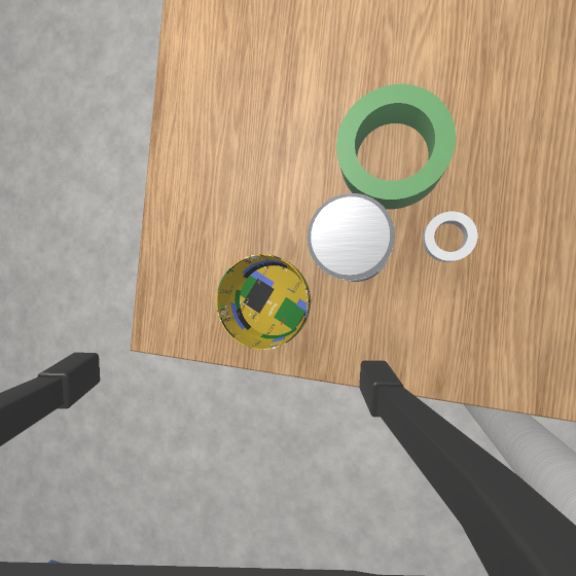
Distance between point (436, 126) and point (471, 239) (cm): 12
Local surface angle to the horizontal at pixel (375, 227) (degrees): 0
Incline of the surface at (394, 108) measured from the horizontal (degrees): 89
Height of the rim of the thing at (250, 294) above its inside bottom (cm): 5
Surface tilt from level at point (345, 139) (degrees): 0
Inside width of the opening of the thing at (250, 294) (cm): 10
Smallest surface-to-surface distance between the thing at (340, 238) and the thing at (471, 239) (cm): 3
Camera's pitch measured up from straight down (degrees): 13
